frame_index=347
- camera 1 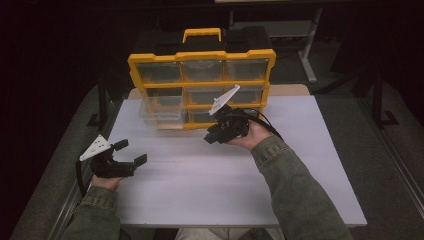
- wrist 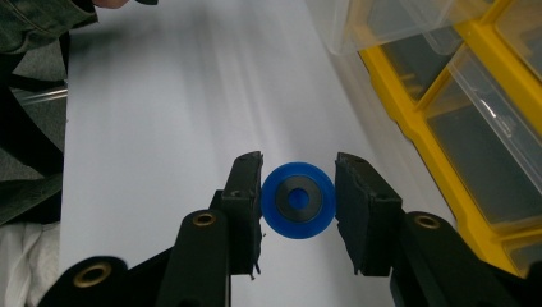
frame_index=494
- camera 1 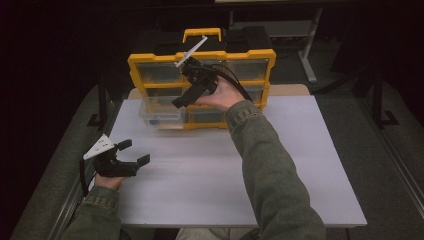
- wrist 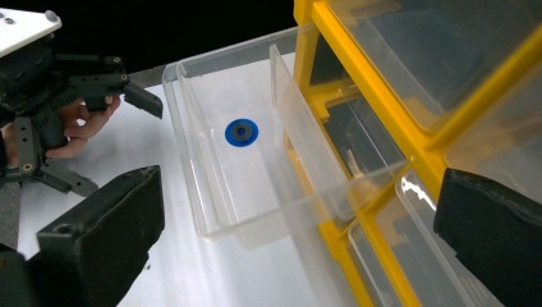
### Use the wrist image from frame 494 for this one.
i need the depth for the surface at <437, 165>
Depth: 0.127 metres.

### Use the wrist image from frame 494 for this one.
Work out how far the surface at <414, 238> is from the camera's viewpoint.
0.168 metres, roughly.

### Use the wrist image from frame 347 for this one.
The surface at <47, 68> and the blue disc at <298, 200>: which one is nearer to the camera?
The blue disc at <298, 200> is nearer.

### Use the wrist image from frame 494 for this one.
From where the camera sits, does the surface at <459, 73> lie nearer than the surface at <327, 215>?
yes

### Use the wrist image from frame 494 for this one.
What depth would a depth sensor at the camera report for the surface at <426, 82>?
The depth is 0.125 metres.

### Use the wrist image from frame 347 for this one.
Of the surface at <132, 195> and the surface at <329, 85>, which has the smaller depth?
The surface at <132, 195> is closest.

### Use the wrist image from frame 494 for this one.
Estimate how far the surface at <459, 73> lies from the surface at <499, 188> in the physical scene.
Best guess: 0.060 metres.

